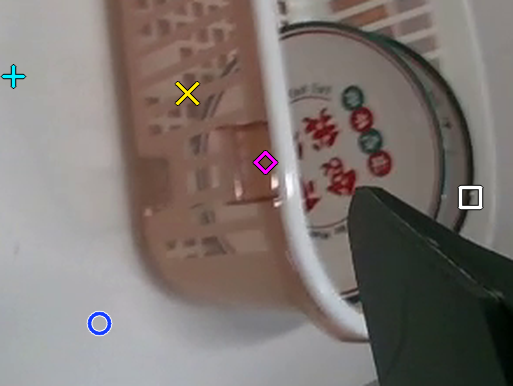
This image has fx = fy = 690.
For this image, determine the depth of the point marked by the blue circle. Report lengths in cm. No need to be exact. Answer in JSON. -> {"answer_cm": 47}
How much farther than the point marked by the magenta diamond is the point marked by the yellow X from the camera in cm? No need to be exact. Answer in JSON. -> {"answer_cm": 6}
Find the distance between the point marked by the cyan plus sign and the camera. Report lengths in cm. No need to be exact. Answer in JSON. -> {"answer_cm": 44}
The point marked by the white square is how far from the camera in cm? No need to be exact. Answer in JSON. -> {"answer_cm": 47}
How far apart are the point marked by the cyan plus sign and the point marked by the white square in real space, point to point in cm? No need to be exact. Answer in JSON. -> {"answer_cm": 31}
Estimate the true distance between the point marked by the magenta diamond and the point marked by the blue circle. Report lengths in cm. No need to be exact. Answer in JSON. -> {"answer_cm": 18}
